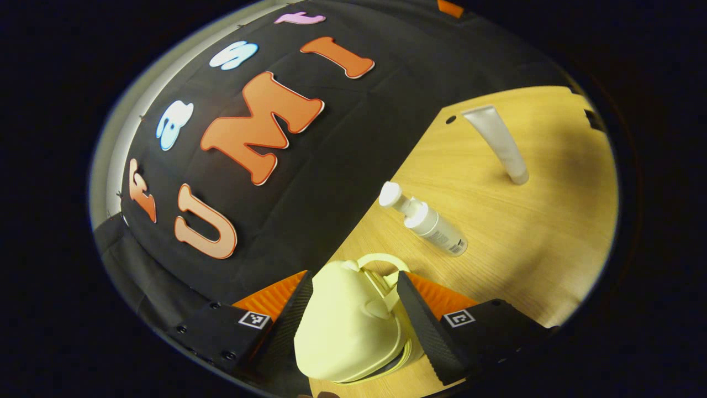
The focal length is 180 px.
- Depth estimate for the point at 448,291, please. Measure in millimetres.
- Approximately 98 millimetres.
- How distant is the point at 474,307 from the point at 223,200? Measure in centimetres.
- About 74.0 centimetres, straight-line.
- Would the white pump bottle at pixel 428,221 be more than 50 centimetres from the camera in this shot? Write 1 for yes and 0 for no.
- 0
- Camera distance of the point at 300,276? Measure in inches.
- 5.2 inches, roughly.
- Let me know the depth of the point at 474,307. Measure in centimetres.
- 6.5 centimetres, roughly.
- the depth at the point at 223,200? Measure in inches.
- It's about 21.4 inches away.
